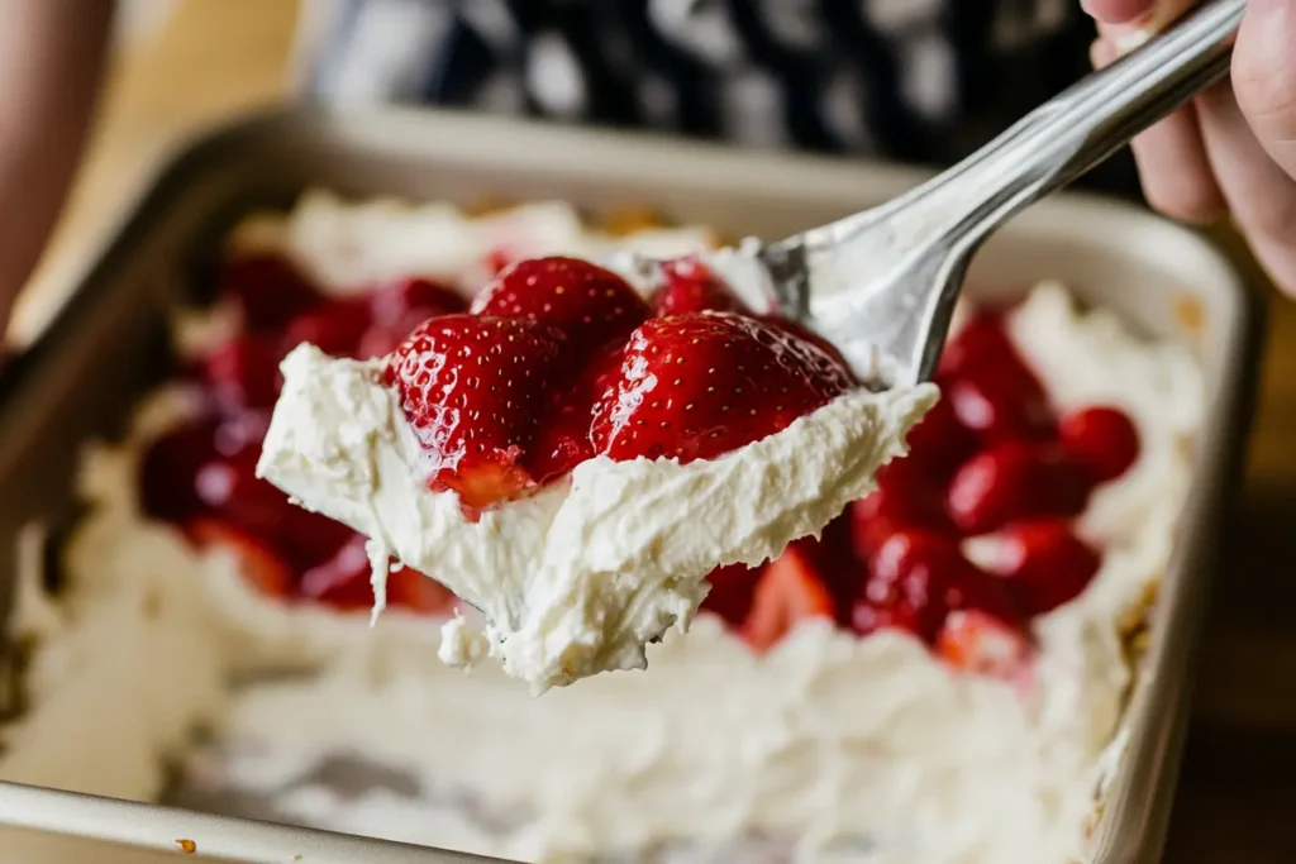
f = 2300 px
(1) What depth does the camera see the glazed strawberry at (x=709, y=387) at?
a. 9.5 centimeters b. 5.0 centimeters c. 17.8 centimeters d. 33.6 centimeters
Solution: d. 33.6 centimeters
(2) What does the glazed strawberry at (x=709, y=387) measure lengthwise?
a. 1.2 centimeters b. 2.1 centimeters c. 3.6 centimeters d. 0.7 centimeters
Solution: c. 3.6 centimeters
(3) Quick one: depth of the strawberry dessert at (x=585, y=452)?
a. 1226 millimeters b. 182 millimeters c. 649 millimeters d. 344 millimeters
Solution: d. 344 millimeters
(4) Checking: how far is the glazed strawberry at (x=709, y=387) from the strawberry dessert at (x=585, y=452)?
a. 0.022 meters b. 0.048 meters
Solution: a. 0.022 meters
